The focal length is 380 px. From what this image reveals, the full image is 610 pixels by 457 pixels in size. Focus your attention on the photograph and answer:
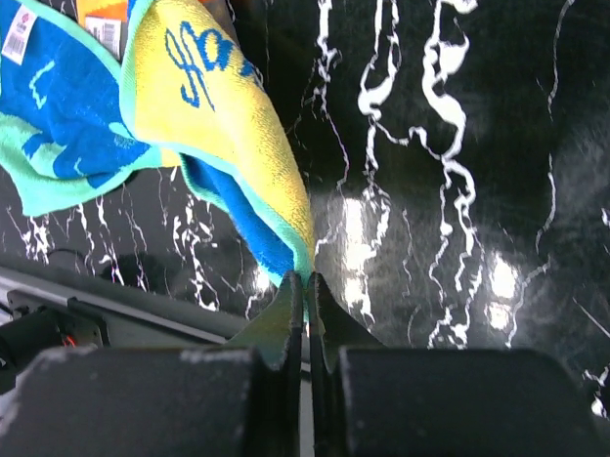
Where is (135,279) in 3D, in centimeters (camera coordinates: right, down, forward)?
(-17.5, 5.3, 39.7)

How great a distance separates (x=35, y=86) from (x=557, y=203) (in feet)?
1.500

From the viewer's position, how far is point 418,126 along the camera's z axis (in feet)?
0.745

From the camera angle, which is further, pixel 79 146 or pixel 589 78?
pixel 79 146

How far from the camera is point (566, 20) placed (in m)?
0.182

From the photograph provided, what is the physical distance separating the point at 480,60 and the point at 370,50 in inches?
2.47

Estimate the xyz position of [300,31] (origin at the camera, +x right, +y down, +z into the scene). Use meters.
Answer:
(-0.003, -0.127, 0.247)

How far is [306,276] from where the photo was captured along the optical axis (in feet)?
0.467

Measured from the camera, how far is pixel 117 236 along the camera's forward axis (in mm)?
392

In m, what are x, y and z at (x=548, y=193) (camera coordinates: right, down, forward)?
(0.132, -0.019, 0.203)

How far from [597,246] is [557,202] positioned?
0.101ft

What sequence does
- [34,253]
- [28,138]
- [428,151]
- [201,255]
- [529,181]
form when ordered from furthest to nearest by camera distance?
[34,253] > [28,138] > [201,255] > [428,151] > [529,181]

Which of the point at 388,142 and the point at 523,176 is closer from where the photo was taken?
the point at 523,176

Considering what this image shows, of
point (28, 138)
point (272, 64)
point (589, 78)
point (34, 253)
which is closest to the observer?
point (589, 78)

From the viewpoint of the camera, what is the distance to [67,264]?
45.2cm

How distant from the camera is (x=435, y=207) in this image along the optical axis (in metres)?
0.234

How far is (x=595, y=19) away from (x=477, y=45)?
51mm

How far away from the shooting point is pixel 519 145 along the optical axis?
204 millimetres

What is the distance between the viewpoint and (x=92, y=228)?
40.9 centimetres

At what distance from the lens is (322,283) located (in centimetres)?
12.9

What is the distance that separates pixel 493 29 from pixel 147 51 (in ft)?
0.628

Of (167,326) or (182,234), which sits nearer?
(182,234)

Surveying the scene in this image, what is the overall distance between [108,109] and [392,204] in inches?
9.74
